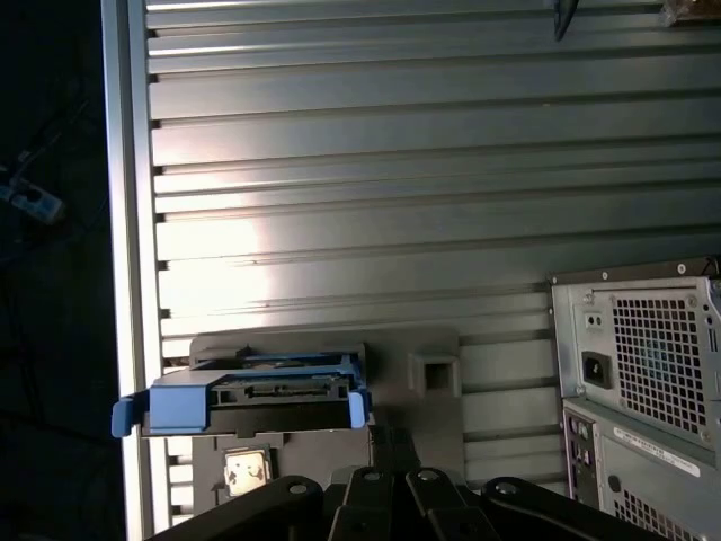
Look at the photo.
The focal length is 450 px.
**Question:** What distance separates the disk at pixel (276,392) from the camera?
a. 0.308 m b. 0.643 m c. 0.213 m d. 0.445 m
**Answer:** c.

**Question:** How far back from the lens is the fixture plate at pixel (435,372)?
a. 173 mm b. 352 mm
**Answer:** b.

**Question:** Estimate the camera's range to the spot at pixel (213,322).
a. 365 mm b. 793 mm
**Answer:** a.

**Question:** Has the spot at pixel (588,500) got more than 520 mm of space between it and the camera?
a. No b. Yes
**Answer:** a.

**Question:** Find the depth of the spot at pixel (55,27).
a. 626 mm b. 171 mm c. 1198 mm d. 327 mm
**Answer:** c.

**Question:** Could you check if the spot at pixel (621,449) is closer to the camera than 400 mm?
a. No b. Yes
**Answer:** b.

